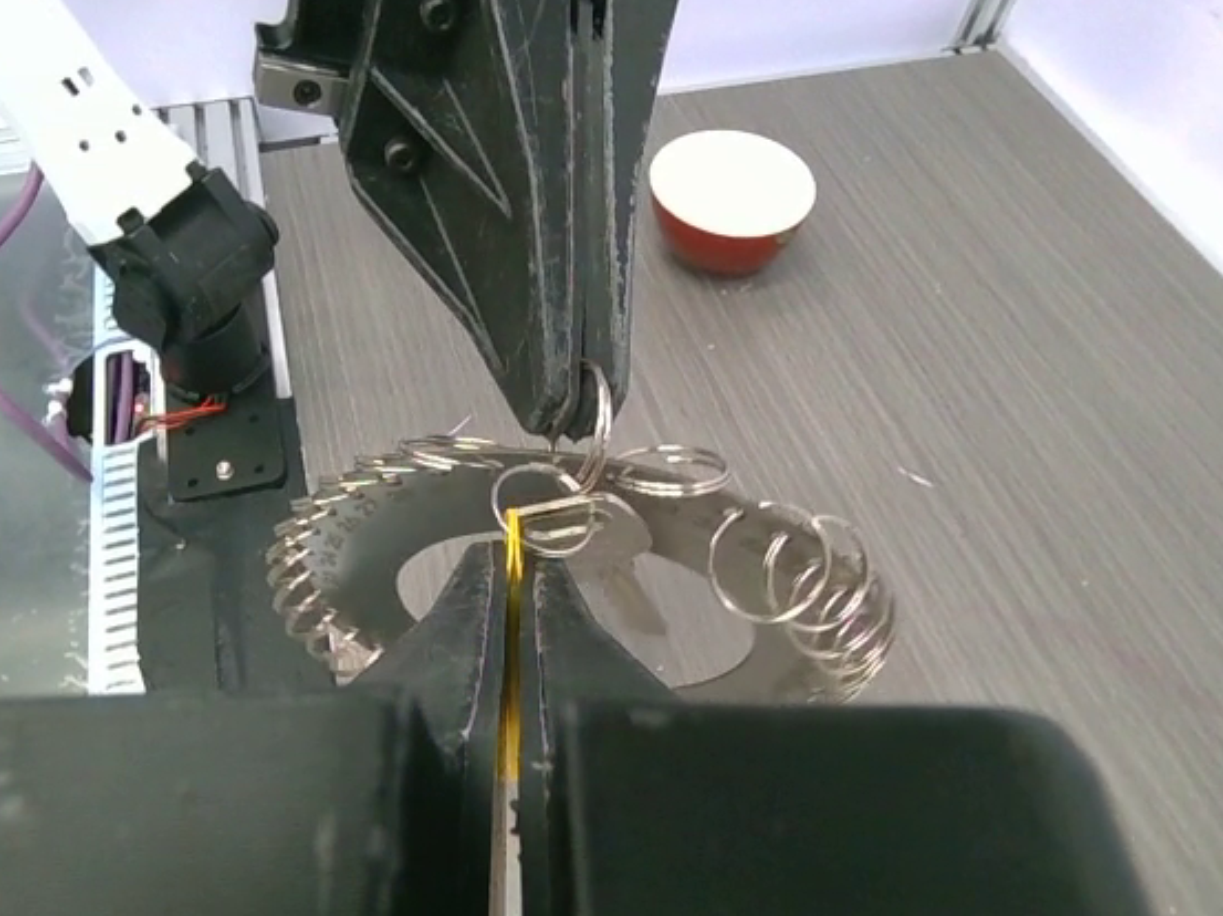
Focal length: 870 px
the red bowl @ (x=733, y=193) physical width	4 in
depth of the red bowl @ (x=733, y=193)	25 in
